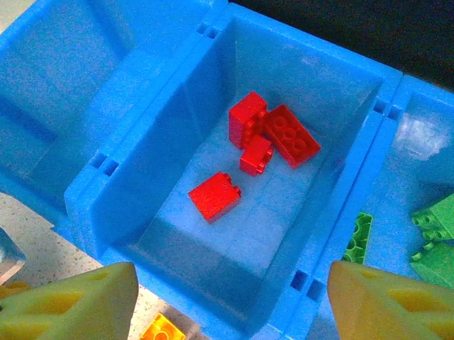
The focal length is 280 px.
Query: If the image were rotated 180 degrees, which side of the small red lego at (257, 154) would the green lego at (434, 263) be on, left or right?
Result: left
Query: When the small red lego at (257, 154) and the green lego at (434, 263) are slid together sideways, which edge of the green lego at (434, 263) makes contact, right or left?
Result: left
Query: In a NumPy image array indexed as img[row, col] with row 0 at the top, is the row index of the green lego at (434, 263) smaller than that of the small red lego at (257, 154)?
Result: no
